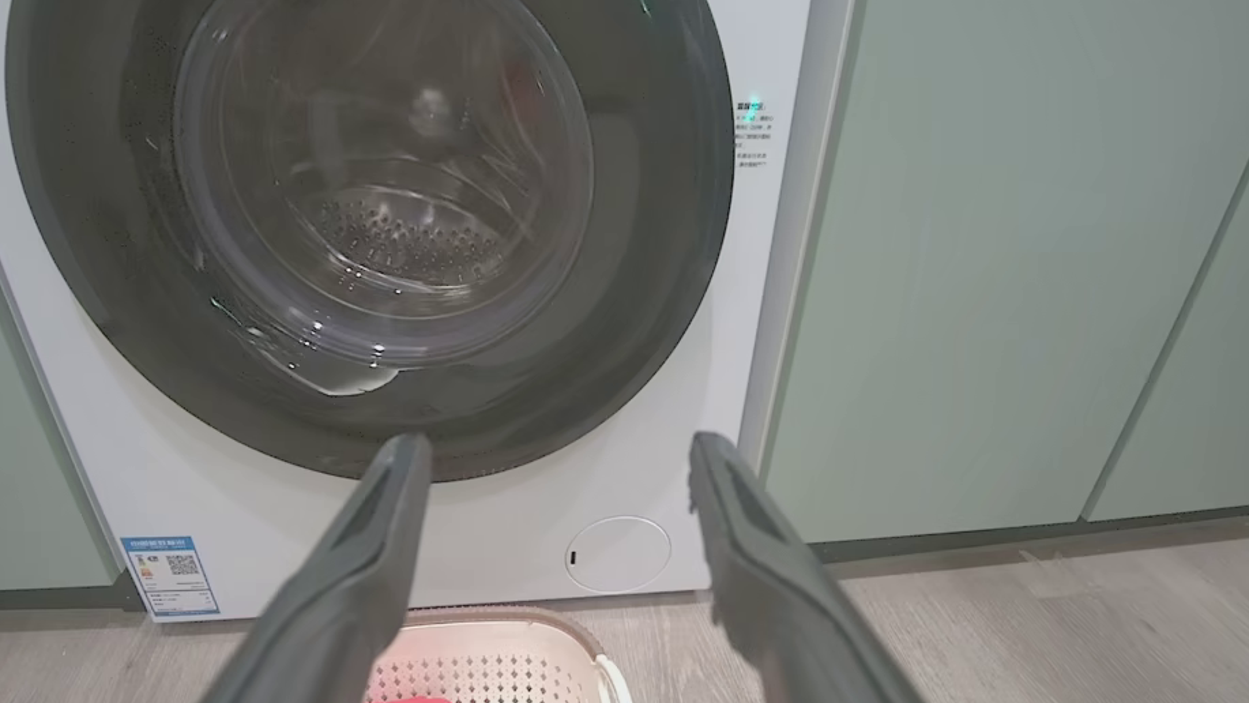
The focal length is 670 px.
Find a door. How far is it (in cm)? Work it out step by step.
Location: (121, 177)
Endpoints: (26, 192), (730, 192)
Size in the image = 730 - 26 = 704 px
True size ≈ 48.0 cm
Distance = focal length · true size / size in the image = 670 · 48.0 / 704 = 45.7 cm
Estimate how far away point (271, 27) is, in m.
0.455
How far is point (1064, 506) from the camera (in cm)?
77.7
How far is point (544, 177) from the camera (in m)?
0.518
